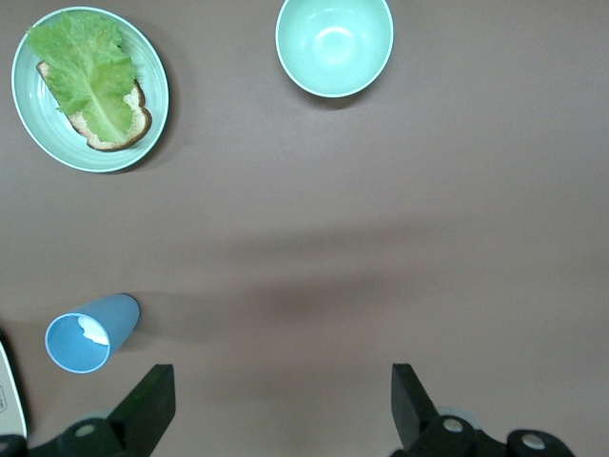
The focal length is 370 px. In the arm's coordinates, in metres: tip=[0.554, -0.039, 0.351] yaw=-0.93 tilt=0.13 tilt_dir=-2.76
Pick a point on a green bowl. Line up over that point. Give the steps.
Green bowl: at (335, 43)
Spot straight below the gripper: (308, 221)
Offset right in the picture: about 0.037 m
Offset up in the picture: about 0.229 m
Picture right, in the arm's axes = (cos(yaw), sin(yaw)) = (cos(-0.93), sin(-0.93)) = (0.598, -0.802)
Picture up, in the arm's axes = (-sin(yaw), cos(yaw)) = (0.802, 0.598)
Move = offset right * picture right + offset up * picture up = 0.037 * (0.598, -0.802) + 0.229 * (0.802, 0.598) = (0.206, 0.107) m
Goal = tip + move = (0.554, -0.039) + (0.206, 0.107) = (0.760, 0.068) m
Distance to move = sqrt(0.206^2 + 0.107^2) = 0.232 m
Lined up before the move (within 0.02 m)? 0.232 >= 0.02, so no
